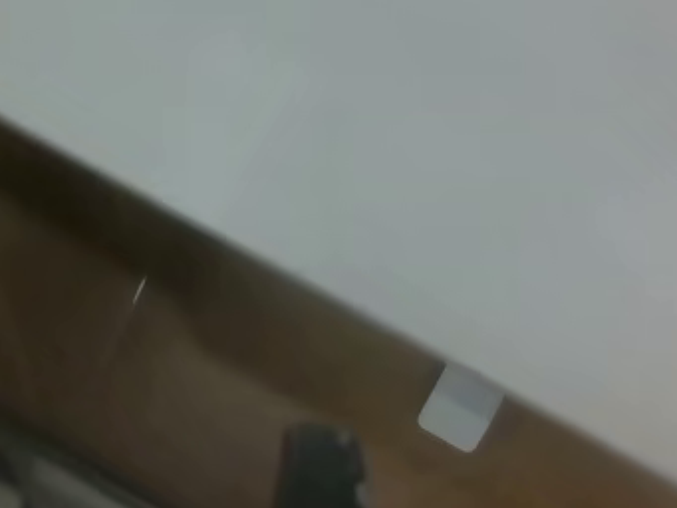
Query: Distance of the spot at [453, 50] from the lens?
A) 0.267m
B) 0.187m
C) 0.383m
Result: C) 0.383m
Query: Could you estimate how far the spot at [433, 56] is from the camera?
A) 0.680m
B) 1.210m
C) 0.383m
Result: C) 0.383m
Query: Which is the far one, the spot at [340, 72] or the spot at [153, 304]?
A) the spot at [153, 304]
B) the spot at [340, 72]
Result: A) the spot at [153, 304]
Query: Need to know the nearer one: the spot at [644, 195] or the spot at [106, 312].
A) the spot at [644, 195]
B) the spot at [106, 312]
Result: A) the spot at [644, 195]
Query: how far is it the spot at [453, 50] to the spot at [106, 312]
A) 0.490m
B) 0.279m
C) 0.859m
Result: C) 0.859m
Query: Report the point-to-point distance between the spot at [493, 344] and the spot at [153, 304].
A) 0.214m
B) 0.844m
C) 0.425m
D) 0.107m
Result: B) 0.844m
Query: Can you tell how far the spot at [493, 344] is from the camera?
A) 0.173m
B) 0.378m
Result: B) 0.378m
Query: The spot at [644, 195] and the spot at [433, 56]: distance?
A) 0.048m
B) 0.076m
Result: B) 0.076m
